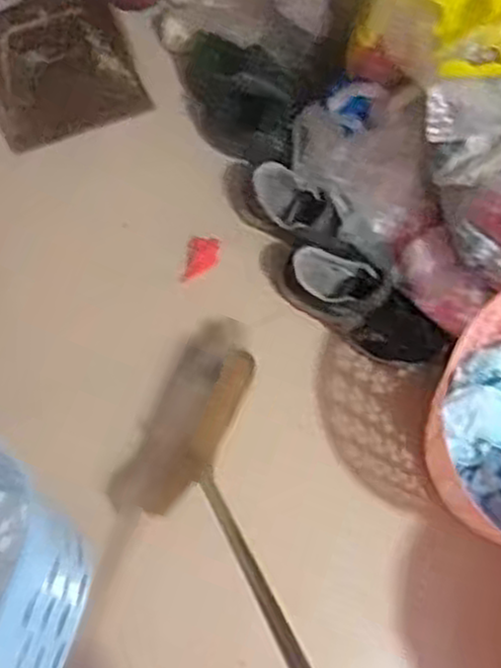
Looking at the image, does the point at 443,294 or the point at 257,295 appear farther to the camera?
the point at 257,295

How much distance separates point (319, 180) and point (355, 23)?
0.777 ft

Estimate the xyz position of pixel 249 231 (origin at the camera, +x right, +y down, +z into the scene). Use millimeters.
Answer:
(-2, -172, 1290)

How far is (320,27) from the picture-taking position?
1.117 meters

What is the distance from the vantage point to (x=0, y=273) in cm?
144.7

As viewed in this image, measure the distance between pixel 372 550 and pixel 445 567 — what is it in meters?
0.108

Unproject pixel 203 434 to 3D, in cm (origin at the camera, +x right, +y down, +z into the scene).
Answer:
(-6.5, 13.9, 108.7)

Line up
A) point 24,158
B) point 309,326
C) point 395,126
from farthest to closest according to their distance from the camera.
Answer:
point 24,158 > point 309,326 > point 395,126

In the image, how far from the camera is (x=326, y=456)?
1231mm

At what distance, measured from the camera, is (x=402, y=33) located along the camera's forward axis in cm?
104.8

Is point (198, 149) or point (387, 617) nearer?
point (387, 617)

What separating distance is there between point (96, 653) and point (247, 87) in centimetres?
86.6

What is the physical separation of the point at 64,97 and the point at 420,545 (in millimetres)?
963

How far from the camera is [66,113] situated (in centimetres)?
138.6

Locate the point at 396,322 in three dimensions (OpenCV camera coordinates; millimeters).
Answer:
(218, -18, 1175)

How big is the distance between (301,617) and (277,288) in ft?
1.646

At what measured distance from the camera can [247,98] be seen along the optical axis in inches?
48.95

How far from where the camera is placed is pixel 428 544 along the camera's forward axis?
1.172 meters

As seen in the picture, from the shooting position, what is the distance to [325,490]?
4.042 feet

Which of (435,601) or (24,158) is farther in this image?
(24,158)

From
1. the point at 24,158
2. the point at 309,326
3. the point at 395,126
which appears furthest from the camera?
the point at 24,158

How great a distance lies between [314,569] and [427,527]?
0.186 metres

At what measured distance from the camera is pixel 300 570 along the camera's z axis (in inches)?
48.46
